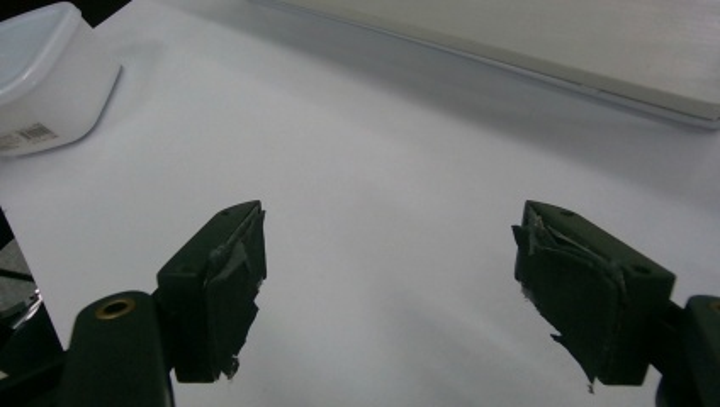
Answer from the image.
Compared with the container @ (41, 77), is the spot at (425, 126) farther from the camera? no
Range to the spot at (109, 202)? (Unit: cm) 27.0cm
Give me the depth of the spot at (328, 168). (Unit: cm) 23.2cm
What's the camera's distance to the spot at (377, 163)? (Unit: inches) 8.8in
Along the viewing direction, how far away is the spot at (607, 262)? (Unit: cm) 6.7cm
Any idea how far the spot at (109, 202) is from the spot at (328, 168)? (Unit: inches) 6.7in
